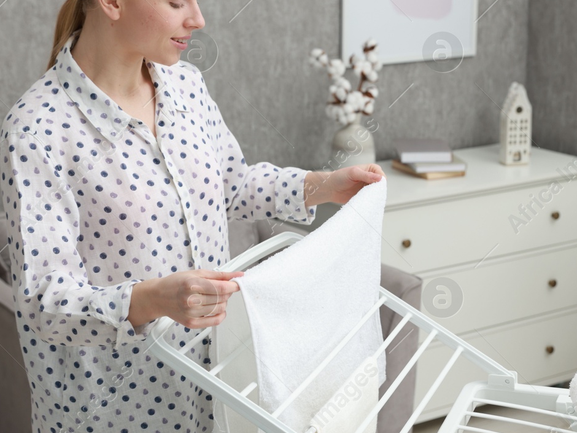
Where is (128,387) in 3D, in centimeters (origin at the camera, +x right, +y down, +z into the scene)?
(-25, 27, 139)

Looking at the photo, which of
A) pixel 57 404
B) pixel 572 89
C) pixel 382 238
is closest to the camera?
pixel 57 404

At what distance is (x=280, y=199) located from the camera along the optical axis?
1.57 m

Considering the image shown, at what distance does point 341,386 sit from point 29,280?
48 centimetres

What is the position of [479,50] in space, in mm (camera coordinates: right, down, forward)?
(683, -593, 3115)

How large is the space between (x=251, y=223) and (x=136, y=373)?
1.07 metres

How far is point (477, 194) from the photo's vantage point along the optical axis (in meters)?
2.67

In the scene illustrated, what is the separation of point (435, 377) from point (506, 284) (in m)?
0.39

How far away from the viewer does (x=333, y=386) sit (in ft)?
4.35

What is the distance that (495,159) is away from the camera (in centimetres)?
297

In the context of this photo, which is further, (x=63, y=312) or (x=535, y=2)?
(x=535, y=2)

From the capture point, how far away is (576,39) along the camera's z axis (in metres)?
2.98

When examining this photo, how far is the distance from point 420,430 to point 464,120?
1103 millimetres

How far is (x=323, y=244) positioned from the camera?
1257mm

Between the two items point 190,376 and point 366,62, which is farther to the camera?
point 366,62

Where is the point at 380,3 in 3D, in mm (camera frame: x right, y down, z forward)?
(300, -695, 2850)

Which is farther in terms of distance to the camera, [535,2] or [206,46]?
[535,2]

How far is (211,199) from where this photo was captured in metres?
1.44

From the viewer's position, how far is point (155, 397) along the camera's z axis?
141 centimetres

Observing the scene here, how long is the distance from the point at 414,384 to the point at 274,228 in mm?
633

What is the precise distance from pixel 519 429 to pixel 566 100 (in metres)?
1.13

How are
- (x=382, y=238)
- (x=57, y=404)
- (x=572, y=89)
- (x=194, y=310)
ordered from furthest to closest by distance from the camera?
(x=572, y=89)
(x=382, y=238)
(x=57, y=404)
(x=194, y=310)

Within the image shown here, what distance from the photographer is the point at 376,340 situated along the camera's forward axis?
1.45m
